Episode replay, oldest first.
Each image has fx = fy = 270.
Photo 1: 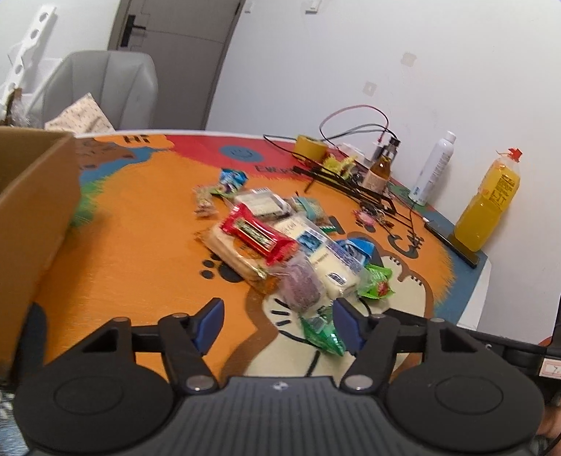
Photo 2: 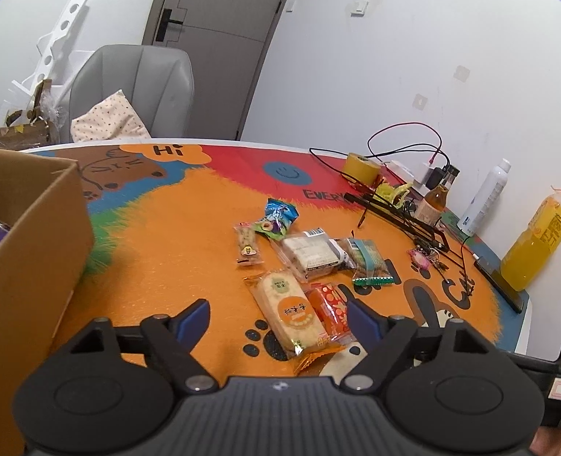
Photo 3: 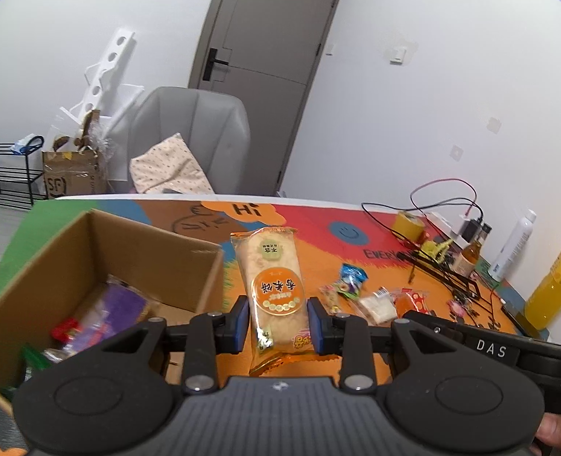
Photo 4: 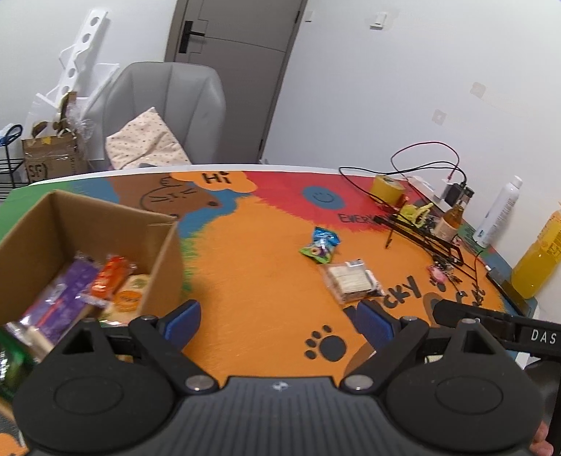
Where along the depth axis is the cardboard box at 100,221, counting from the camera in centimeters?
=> Maybe 23.0 cm.
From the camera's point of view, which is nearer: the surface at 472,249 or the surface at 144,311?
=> The nearer one is the surface at 144,311.
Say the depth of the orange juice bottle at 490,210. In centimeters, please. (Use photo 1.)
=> About 54.0 cm.
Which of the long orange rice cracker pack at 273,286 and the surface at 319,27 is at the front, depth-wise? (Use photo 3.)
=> Closer: the long orange rice cracker pack at 273,286
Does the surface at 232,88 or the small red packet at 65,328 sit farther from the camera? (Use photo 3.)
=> My answer is the surface at 232,88.
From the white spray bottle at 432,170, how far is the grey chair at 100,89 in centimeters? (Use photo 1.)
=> About 121.4 cm apart.
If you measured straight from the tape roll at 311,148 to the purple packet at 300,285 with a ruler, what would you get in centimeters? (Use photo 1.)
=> Looks like 46.9 cm.
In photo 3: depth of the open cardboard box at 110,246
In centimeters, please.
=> Roughly 25.0 cm.
